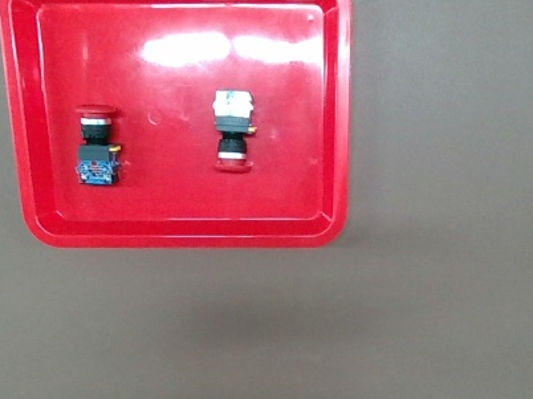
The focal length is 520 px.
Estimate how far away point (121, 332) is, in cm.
58.6
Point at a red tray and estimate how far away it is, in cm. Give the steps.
Location: (146, 44)
Opposite edges: (11, 107), (348, 107)
Span in the image = 348 - 11 = 337 px
True span ≈ 32.8 cm
Distance = focal length × true span / span in the image = 520 × 32.8 / 337 = 50.6 cm
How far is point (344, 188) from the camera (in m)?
0.518
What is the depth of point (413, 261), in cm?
56.5
